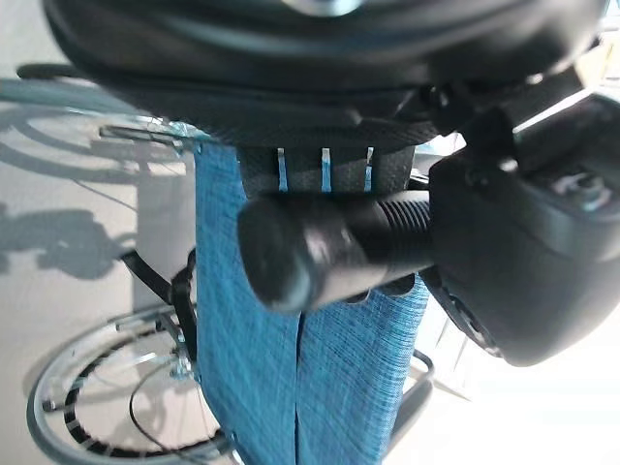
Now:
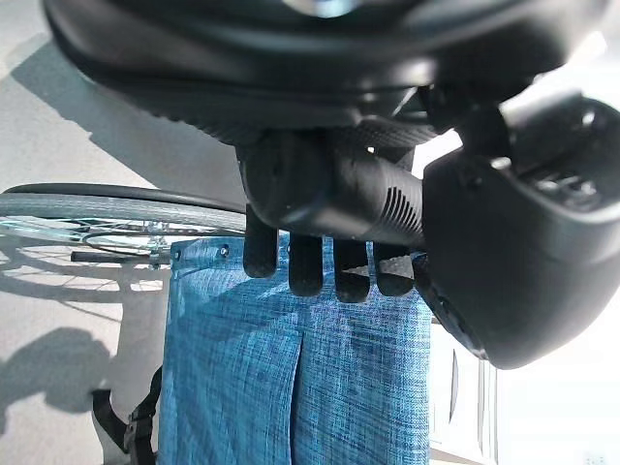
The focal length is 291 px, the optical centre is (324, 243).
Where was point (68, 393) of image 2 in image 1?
[112, 251]
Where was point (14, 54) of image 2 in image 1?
out of view
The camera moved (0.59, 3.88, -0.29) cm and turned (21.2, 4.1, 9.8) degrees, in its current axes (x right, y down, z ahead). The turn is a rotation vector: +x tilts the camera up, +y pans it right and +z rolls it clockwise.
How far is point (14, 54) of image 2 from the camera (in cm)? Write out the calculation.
Same point in image 1: out of view, so can't triangulate
Estimated depth ~ 54.5 cm
